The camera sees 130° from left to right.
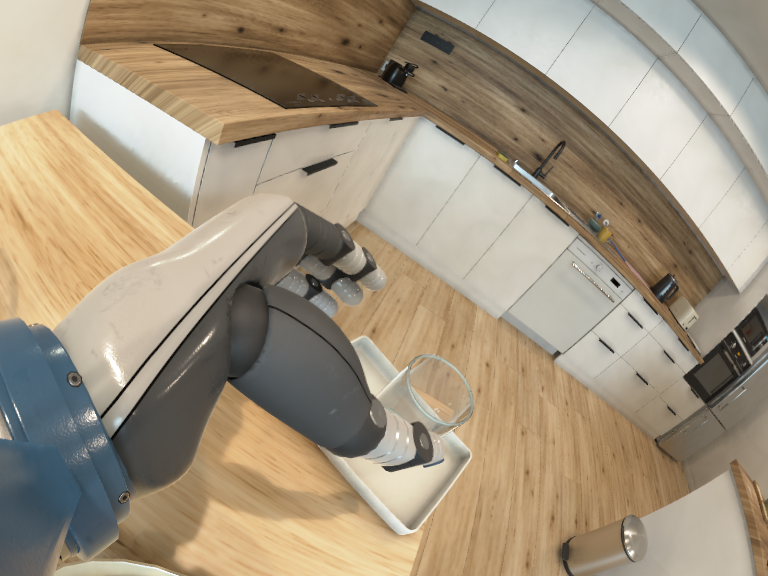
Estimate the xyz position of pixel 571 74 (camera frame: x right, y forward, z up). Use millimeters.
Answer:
(1175, 1596, 1338)

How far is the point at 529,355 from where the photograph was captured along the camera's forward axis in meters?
2.24

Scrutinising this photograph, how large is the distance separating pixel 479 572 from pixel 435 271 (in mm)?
1837

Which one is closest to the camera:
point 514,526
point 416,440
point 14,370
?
point 14,370

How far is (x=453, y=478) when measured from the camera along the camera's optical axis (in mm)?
357

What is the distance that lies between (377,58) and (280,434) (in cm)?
252.0

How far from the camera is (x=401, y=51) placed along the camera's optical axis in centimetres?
211.4

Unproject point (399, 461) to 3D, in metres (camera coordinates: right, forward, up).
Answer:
(0.008, 0.152, -0.086)

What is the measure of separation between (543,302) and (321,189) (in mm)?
1709

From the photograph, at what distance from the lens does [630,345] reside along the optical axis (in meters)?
2.07

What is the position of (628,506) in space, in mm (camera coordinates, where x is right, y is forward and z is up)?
(1705, 1569, -1524)

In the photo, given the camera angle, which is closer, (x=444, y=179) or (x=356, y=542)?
(x=356, y=542)

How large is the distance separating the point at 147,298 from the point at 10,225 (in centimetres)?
50.7

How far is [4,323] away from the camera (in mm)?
42

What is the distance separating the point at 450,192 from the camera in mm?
2011

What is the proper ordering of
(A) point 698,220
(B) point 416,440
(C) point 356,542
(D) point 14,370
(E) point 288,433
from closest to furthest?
(D) point 14,370
(B) point 416,440
(C) point 356,542
(E) point 288,433
(A) point 698,220

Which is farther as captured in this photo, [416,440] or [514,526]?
[514,526]

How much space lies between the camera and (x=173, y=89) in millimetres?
450

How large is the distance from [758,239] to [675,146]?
1178mm

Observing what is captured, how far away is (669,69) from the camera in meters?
1.30

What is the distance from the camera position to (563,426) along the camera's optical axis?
185.3 centimetres

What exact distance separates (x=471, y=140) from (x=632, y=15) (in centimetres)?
134.3
